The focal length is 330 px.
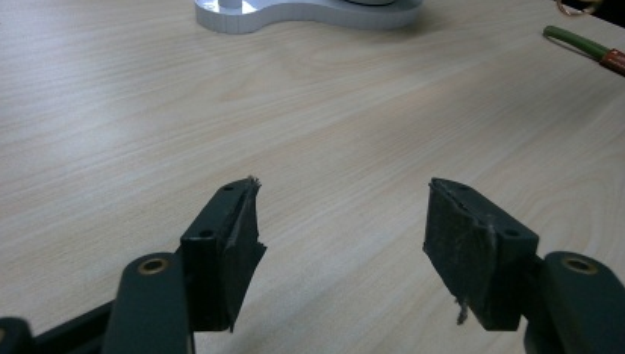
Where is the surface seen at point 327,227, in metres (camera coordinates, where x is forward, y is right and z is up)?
(0.154, 0.007, -0.024)

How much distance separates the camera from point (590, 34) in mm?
389

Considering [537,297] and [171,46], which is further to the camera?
[171,46]

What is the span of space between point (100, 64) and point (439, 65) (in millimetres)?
259

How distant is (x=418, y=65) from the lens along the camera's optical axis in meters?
0.276

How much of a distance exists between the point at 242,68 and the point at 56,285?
170 mm

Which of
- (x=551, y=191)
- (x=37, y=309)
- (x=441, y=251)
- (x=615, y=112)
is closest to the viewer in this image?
(x=441, y=251)

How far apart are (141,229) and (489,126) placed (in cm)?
22.6

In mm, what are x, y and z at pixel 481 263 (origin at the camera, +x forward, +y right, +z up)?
(71, 37, -19)

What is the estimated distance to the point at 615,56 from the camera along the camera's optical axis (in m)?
0.322

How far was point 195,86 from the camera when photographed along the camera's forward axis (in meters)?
0.213

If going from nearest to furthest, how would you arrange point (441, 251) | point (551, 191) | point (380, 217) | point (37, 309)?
point (441, 251)
point (37, 309)
point (380, 217)
point (551, 191)

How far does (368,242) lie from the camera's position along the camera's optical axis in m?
0.152

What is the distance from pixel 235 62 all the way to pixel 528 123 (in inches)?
8.71

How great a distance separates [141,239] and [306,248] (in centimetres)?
7.0

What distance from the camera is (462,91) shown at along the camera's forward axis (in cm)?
25.9

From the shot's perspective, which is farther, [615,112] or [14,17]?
[615,112]

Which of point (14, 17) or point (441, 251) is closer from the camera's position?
point (441, 251)

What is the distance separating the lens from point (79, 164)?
0.523 ft

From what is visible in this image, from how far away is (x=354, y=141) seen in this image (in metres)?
0.199

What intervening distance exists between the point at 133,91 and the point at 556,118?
0.993 ft

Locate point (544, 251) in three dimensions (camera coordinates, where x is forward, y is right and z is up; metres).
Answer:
(0.161, 0.116, -0.037)

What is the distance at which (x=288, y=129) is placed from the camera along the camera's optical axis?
7.79 inches
